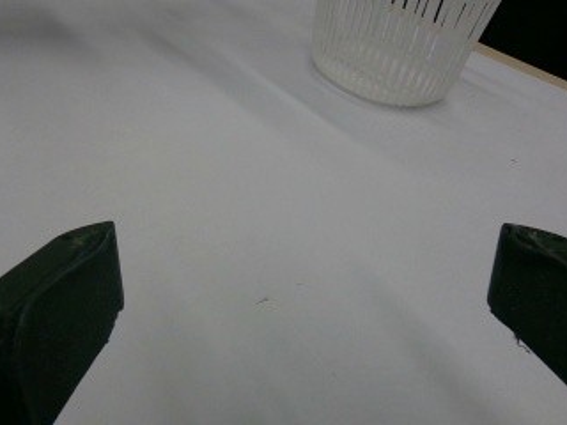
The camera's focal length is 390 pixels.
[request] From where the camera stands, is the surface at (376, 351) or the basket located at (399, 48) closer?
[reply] surface at (376, 351)
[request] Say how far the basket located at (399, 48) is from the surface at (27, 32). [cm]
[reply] 30.9
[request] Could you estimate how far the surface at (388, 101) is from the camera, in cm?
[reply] 30.3
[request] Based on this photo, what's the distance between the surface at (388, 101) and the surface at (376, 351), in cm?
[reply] 20.8
